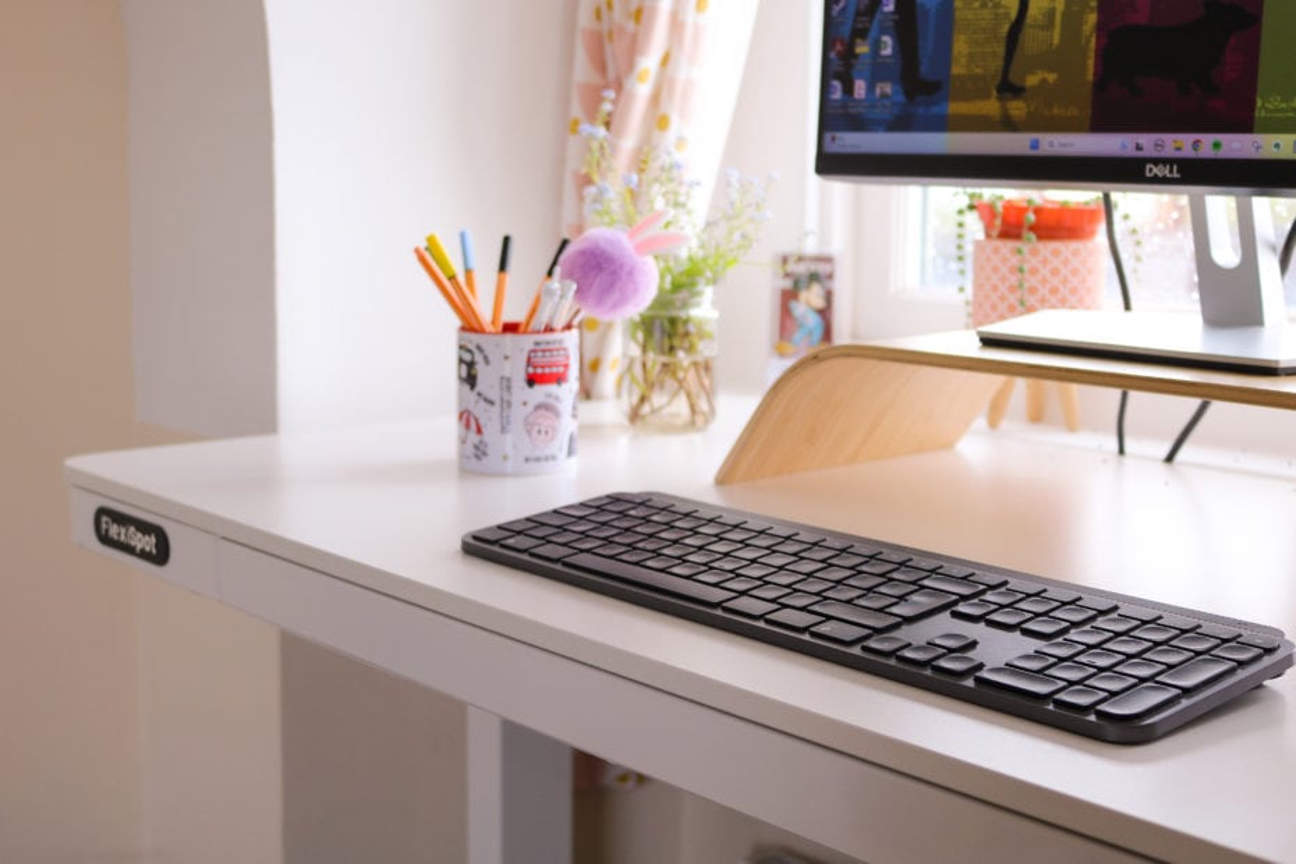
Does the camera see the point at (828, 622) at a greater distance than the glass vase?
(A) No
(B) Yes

A

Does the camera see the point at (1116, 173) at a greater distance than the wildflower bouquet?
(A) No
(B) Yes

A

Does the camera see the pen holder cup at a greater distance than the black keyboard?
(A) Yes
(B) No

A

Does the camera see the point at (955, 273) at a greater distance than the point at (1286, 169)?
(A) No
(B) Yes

B

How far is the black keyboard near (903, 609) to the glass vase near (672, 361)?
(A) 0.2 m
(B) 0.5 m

B

